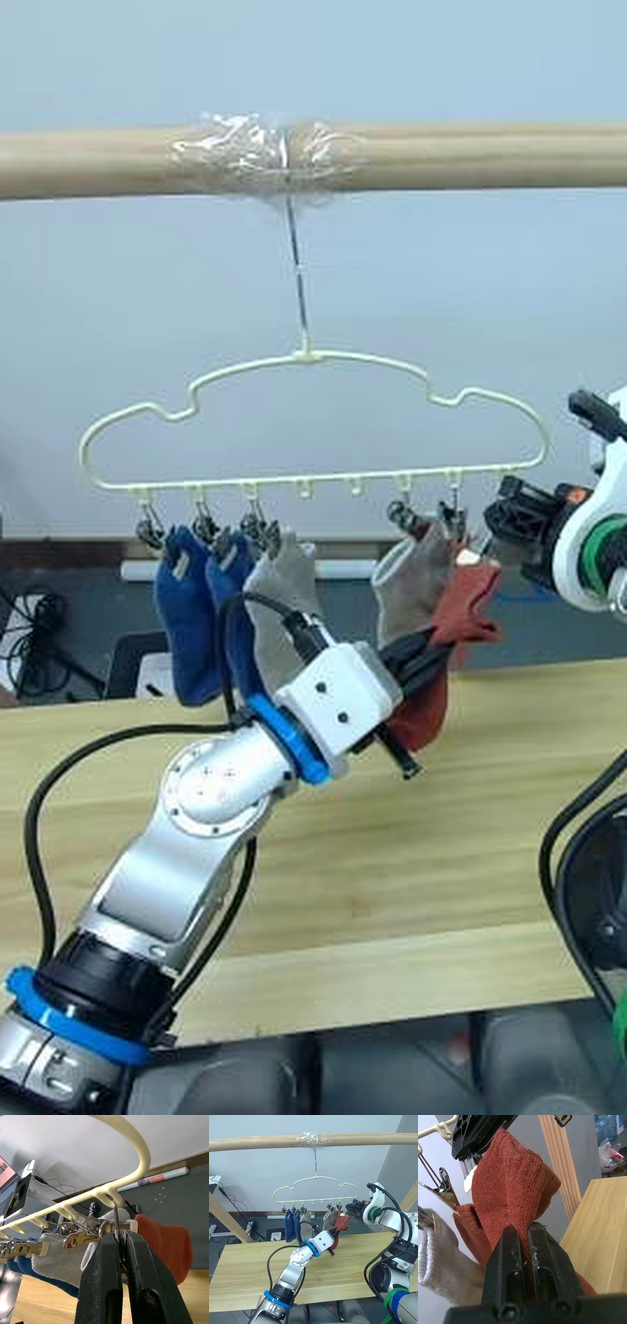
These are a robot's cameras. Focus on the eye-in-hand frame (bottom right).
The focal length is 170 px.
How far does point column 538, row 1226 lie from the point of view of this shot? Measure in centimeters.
8.9 centimeters
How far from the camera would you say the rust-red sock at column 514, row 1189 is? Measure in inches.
3.6 inches
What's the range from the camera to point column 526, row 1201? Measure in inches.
3.6 inches
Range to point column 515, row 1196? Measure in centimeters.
9.3 centimeters
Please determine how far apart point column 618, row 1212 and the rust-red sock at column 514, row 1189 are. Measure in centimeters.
32.0 centimeters
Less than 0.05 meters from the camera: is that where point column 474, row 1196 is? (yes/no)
no
